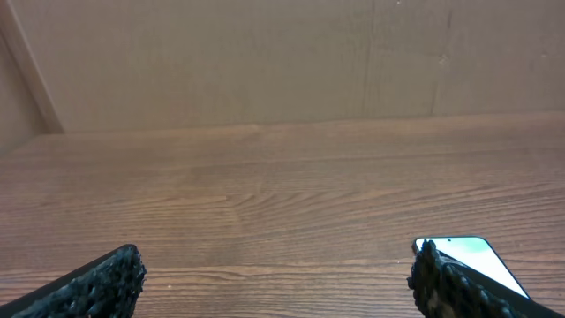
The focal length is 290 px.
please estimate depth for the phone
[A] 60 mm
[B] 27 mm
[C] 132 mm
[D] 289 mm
D

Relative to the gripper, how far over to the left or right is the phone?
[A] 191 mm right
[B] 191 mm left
A

